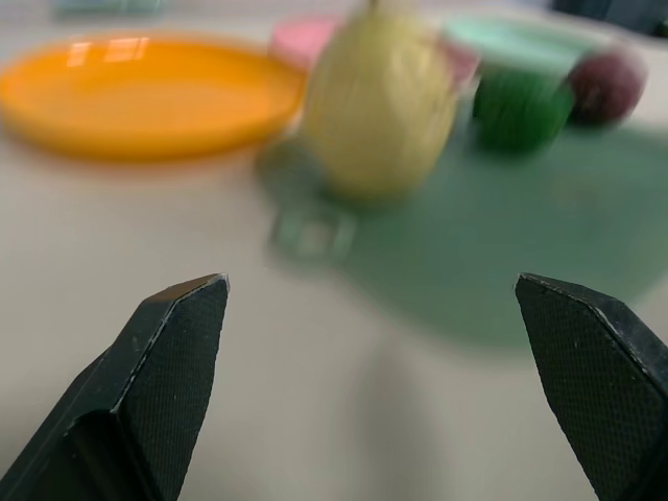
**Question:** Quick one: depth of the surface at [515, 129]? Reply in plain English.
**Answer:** Estimated at 24.8 cm.

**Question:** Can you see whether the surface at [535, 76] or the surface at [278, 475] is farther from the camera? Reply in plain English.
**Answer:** The surface at [535, 76] sits farther back.

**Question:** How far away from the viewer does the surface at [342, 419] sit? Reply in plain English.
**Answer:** 12.2 cm, roughly.

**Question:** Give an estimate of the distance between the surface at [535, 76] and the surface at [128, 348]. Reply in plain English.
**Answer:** Approximately 25.7 cm.

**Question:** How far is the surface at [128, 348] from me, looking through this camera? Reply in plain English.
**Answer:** 6.5 cm.

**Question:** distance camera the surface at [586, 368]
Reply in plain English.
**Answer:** Roughly 7.3 cm from the viewpoint.

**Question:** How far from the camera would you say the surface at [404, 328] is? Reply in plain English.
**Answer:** Close to 15.1 cm.

